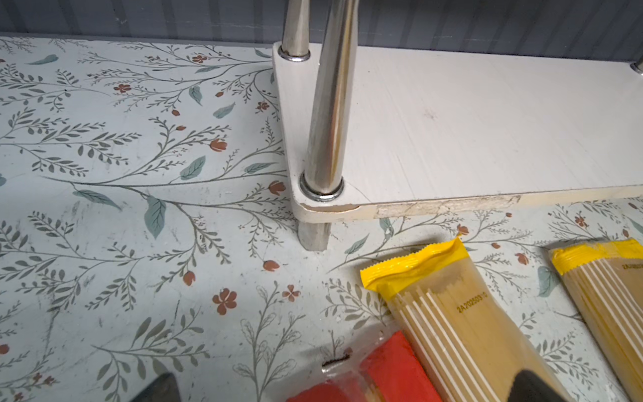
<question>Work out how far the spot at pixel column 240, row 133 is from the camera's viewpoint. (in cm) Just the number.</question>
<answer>34.5</answer>
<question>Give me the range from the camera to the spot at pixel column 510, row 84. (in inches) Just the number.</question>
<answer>13.5</answer>
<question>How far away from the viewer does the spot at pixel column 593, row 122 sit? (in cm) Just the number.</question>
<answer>32.0</answer>
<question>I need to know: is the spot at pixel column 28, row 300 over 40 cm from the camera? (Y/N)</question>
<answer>N.</answer>
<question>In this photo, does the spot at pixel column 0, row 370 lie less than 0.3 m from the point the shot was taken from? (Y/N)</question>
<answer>Y.</answer>
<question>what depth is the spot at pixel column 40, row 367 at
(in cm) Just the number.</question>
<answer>20.6</answer>
